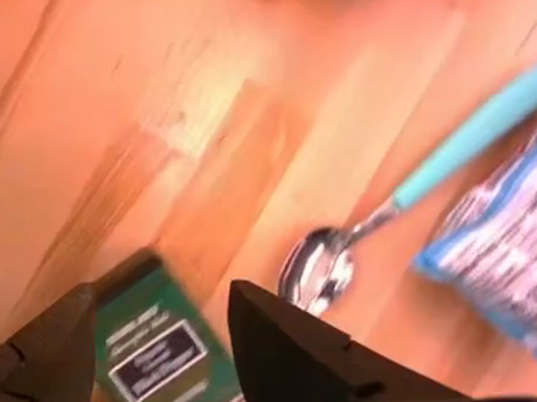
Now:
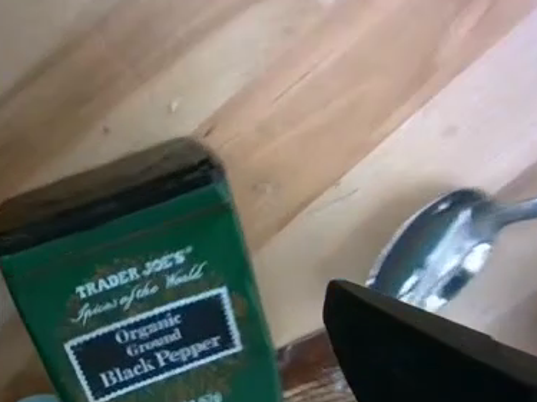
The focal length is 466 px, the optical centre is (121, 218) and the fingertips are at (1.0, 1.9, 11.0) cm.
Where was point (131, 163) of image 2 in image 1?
[121, 267]
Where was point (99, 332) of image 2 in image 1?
[125, 361]
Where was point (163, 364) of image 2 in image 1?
[165, 372]
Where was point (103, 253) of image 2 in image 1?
[115, 318]
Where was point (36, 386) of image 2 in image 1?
out of view
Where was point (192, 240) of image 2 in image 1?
[158, 299]
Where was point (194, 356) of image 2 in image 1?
[181, 364]
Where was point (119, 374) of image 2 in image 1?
[143, 383]
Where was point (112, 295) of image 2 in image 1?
[125, 339]
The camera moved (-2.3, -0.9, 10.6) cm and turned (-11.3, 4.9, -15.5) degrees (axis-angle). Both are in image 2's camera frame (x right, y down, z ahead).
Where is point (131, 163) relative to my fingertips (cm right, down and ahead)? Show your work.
Same point in image 1: (121, 267)
Lens distortion: small
Corrected for the turn = (121, 267) rotated by (11.3, -4.9, 15.5) degrees = (81, 169)
Parallax in x = 81 - 131 = -50 px
Pixels from centre = 81 - 121 = -40 px
Depth = (focal length * move right - pixels from centre * move ahead) / parallax = (466 * (-2.3) - (-40) * 10.6) / (-50) = (-1071.8 - (-424)) / (-50) = -647.8 / (-50) = 13.0 cm
Right of the camera = (x - centre x) * depth / focal length = (131 - 121) * 13.0 / 466 = 0.3 cm
Down from the camera = (y - centre y) * depth / focal length = (163 - 218) * 13.0 / 466 = -1.5 cm
From the fingertips = (right, down, depth) - fingertips = (0.3, -1.5, 13.0) - (1.0, 1.9, 11.0) = (-0.7, -3.4, 2.0) cm
Between the fingers? no
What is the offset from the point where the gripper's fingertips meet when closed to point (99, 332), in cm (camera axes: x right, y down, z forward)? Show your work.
Same point in image 1: (125, 361)
Lens distortion: small
Corrected for the turn = (125, 361) rotated by (11.3, -4.9, 15.5) degrees = (61, 257)
Parallax in y = 257 - 332 = -75 px
Pixels from centre = 257 - 218 = 39 px
Depth = (focal length * move down - pixels from centre * move ahead) / parallax = (466 * (-0.9) - 39 * 10.6) / (-75) = (-419.4 - 413.4) / (-75) = -832.8 / (-75) = 11.1 cm
Right of the camera = (x - centre x) * depth / focal length = (99 - 121) * 11.1 / 466 = -0.5 cm
Down from the camera = (y - centre y) * depth / focal length = (332 - 218) * 11.1 / 466 = 2.7 cm
From the fingertips = (right, down, depth) - fingertips = (-0.5, 2.7, 11.1) - (1.0, 1.9, 11.0) = (-1.5, 0.8, 0.1) cm
Between the fingers? yes
